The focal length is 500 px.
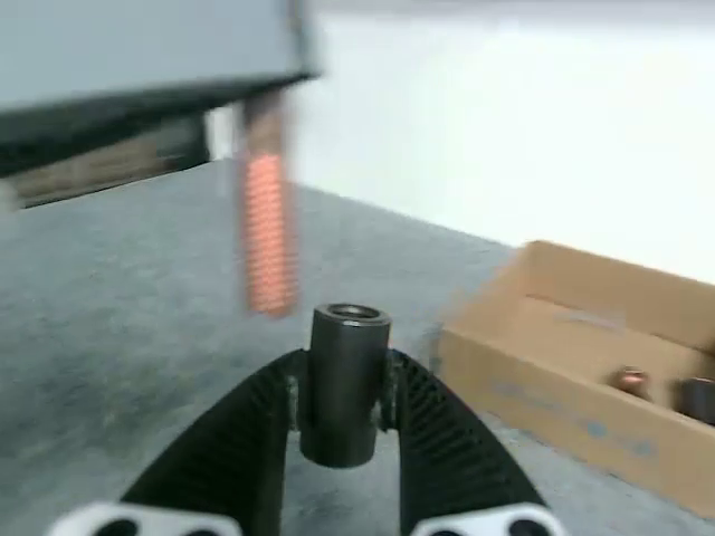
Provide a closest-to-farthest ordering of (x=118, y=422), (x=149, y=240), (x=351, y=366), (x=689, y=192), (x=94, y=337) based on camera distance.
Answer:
(x=351, y=366) → (x=118, y=422) → (x=94, y=337) → (x=689, y=192) → (x=149, y=240)

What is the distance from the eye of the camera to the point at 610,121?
1.378 feet

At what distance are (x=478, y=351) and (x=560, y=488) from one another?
76 mm

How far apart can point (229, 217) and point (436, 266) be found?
0.781 ft

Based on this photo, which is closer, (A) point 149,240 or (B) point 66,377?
(B) point 66,377

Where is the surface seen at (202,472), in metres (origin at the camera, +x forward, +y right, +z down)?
(0.084, -0.027, 0.034)

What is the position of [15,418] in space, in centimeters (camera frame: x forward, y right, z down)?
(28.5, -20.0, 8.5)

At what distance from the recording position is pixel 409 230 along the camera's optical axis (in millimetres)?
519

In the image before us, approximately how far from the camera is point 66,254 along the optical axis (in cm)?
46.6

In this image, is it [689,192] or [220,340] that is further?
[689,192]

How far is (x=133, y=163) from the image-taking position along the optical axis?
0.747 meters

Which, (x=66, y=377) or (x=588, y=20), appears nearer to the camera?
(x=66, y=377)

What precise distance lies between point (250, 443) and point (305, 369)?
0.110 feet

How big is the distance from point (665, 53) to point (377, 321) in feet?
1.288

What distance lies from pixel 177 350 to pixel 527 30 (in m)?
0.383

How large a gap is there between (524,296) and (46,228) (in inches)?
18.63

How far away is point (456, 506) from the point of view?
8.0 cm

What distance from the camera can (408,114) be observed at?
52.6 centimetres

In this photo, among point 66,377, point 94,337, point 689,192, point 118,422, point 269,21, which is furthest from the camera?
point 689,192

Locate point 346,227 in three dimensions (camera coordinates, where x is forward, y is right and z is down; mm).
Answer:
(527, -23, -43)

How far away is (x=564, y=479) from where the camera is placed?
24.9cm

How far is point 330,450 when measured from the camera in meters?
0.123

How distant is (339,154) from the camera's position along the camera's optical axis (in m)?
0.598
